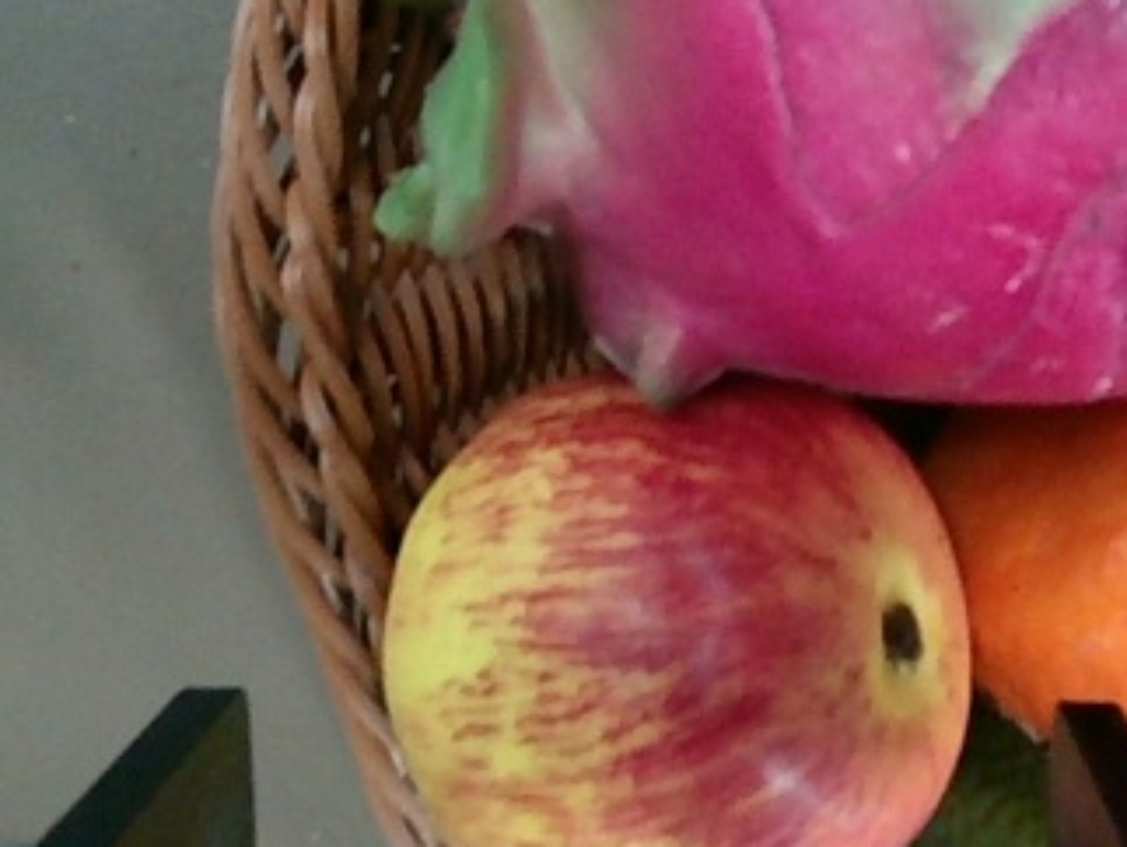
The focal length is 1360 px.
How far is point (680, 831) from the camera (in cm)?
14.7
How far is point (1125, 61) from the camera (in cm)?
11.6
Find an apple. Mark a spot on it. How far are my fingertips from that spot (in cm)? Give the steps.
Where the fingertips would meet: at (654, 780), depth ~ 16.4 cm
Apple: at (677, 656), depth ~ 14.6 cm
Ahead = object depth - fingertip depth = 14.6 - 16.4 = -1.8 cm
Right of the fingertips ~ 0.4 cm
Down from the fingertips ~ -2.0 cm
Distance = sqrt(ahead**2 + right**2 + down**2) = sqrt((-1.8)**2 + 0.4**2 + (-2.0)**2) = 2.7 cm
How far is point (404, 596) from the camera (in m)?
0.16
